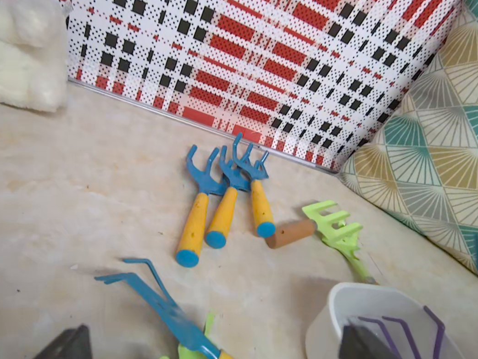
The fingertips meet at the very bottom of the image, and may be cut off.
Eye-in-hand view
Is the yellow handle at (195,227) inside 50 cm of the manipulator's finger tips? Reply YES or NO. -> YES
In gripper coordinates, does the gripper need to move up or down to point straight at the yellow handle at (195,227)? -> down
